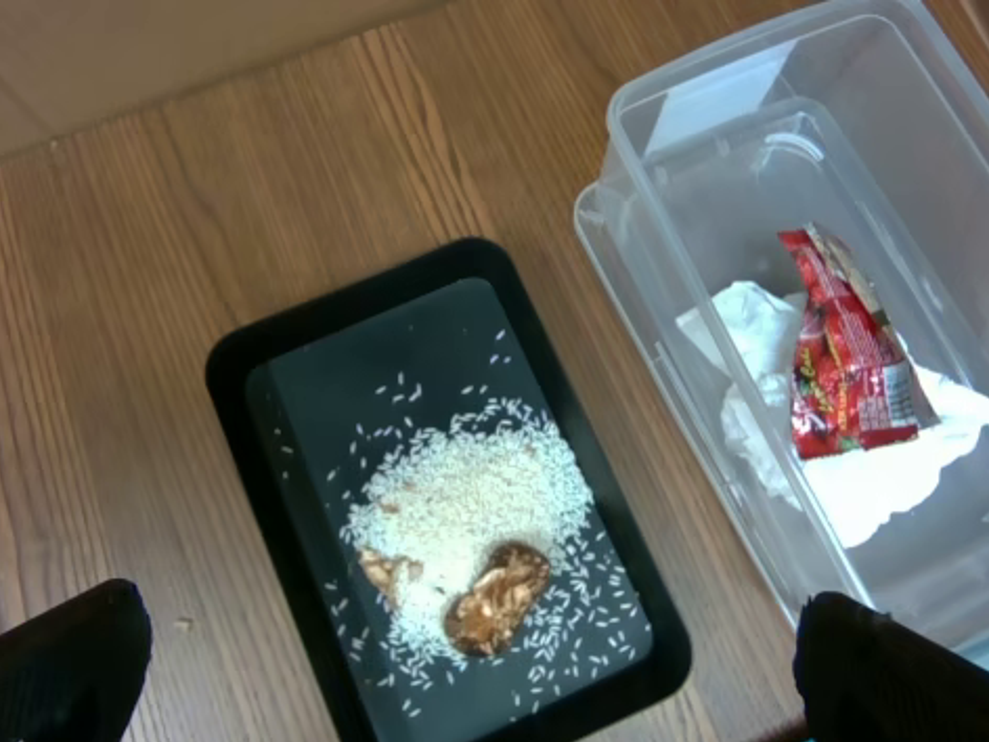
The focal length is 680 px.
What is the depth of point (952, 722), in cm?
6.6
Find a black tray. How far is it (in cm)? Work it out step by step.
Location: (434, 321)
Edges: (283, 584), (602, 456)
Size in the image = √((602 − 283)² + (584 − 456)²) = 344 px
Physical size ≈ 20.0 cm
Distance from the camera = focal length × physical size / size in the image = 680 × 20.0 / 344 = 39.5 cm
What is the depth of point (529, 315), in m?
0.420
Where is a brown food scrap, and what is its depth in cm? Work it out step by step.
Location: (485, 617)
Edges: (463, 651), (532, 548)
Size in the image = √((532 − 463)² + (651 − 548)²) = 124 px
Physical size ≈ 6.9 cm
Distance from the camera = focal length × physical size / size in the image = 680 × 6.9 / 124 = 37.8 cm
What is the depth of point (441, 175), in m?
0.445
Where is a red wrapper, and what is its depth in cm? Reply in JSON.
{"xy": [858, 401], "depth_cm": 35.9}
